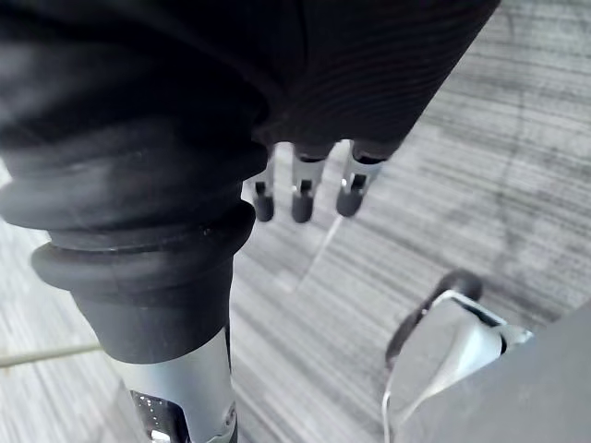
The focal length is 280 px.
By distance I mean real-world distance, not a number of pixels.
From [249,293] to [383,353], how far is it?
0.310m

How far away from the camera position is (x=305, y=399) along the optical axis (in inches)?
22.12

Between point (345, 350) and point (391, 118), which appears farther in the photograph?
point (345, 350)

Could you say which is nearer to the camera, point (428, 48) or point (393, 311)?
point (428, 48)

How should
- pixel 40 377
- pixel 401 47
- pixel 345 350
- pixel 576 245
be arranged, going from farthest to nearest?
pixel 40 377
pixel 345 350
pixel 576 245
pixel 401 47

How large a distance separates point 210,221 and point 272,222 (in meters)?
0.571

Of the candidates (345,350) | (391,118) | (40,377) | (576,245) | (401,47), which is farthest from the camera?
(40,377)

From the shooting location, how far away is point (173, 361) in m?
0.070

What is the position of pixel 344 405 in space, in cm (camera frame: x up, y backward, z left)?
(-32.1, -52.2, -10.6)

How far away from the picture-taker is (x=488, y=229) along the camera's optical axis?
438 millimetres

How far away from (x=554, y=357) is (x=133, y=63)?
191mm

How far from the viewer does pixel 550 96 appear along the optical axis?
410 millimetres

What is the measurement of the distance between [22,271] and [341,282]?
1.448m

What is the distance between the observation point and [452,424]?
16.0 centimetres

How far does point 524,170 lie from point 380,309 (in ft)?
1.033

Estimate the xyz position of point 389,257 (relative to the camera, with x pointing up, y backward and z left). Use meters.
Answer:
(-0.042, -0.503, -0.183)

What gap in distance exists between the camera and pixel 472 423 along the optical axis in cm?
14.2

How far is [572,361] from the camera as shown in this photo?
118mm

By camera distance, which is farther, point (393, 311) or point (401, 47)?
point (393, 311)

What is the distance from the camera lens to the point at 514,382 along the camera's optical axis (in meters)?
0.138

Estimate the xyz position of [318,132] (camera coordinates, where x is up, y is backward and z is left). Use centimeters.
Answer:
(3.5, -9.6, -1.0)

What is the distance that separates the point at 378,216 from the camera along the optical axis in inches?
20.39
